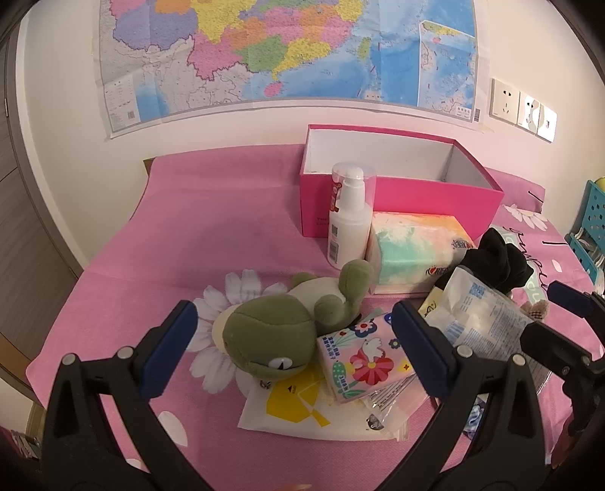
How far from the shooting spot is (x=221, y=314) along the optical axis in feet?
0.724

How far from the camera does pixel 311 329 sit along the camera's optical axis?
0.494 ft

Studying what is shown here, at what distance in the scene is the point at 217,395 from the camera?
0.155m

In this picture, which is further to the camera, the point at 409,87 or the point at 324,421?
the point at 409,87

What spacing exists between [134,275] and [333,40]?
1.606 ft

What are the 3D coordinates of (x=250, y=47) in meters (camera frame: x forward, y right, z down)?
(0.319, -0.080, -0.353)

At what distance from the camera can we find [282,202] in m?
0.377

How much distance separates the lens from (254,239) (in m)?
0.308

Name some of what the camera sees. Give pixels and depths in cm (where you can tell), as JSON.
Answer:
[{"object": "flowered tissue pack", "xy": [362, 358], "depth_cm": 13.3}, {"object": "large pastel tissue pack", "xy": [411, 253], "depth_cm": 19.8}, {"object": "open pink box", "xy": [397, 196], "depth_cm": 24.4}, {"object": "white pump bottle", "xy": [348, 219], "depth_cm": 21.9}, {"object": "teal crate", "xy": [590, 226]}, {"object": "green plush frog", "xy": [275, 332], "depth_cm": 13.7}]

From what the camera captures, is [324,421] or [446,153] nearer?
[324,421]

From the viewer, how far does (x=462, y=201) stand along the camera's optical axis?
9.18 inches

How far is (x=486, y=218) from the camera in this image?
0.803ft

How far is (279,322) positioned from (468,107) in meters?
0.504

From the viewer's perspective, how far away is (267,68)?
1.135ft

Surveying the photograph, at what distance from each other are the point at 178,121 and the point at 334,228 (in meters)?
0.442

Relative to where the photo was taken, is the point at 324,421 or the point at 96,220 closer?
the point at 324,421

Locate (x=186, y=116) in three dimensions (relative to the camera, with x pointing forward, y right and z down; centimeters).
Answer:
(42.4, -23.4, -26.8)

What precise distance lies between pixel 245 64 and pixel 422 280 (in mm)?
452
